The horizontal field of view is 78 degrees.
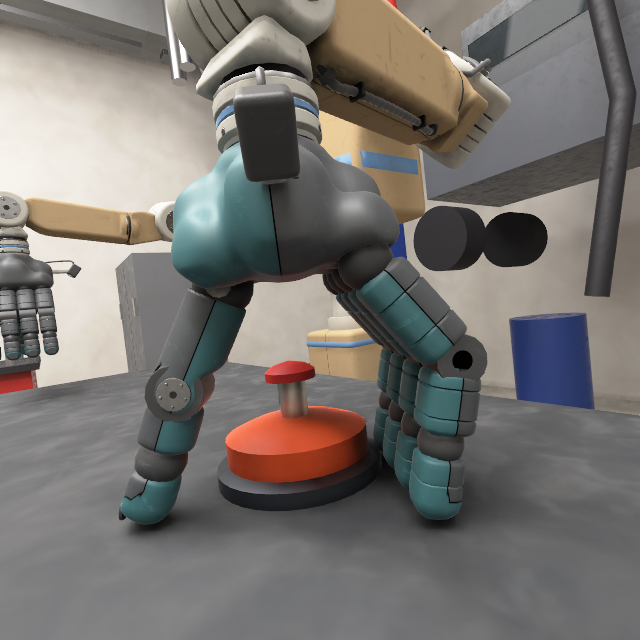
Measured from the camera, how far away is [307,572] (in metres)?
0.171

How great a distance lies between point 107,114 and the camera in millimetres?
4094

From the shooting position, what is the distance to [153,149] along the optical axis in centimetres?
434.6

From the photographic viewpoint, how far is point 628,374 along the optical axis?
117.52 inches

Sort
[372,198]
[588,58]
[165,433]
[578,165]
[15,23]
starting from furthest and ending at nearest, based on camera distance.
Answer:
1. [15,23]
2. [578,165]
3. [588,58]
4. [165,433]
5. [372,198]

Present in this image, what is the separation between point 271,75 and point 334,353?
727 millimetres

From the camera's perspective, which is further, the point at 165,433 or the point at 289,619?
the point at 165,433

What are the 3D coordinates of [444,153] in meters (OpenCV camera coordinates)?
(0.146, -0.195, 0.457)

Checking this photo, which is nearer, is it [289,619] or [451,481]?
[289,619]

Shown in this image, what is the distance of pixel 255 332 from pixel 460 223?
11.044ft

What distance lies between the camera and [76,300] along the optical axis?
3872mm

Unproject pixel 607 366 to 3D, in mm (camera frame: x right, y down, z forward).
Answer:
(2272, 367, 3091)

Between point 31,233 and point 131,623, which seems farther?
point 31,233

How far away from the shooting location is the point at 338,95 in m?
0.279

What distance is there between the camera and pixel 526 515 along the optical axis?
194 mm

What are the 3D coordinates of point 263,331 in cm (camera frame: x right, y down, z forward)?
(-72.8, 14.8, 504.0)

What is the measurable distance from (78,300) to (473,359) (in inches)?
175.29

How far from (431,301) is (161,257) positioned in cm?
267.0

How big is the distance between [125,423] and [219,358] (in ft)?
1.094

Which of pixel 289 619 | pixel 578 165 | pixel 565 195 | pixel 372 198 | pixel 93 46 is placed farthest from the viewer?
pixel 93 46

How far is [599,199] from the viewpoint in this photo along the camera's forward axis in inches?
56.15

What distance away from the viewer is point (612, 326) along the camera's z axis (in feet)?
9.957

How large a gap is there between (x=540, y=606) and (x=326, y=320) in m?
5.487
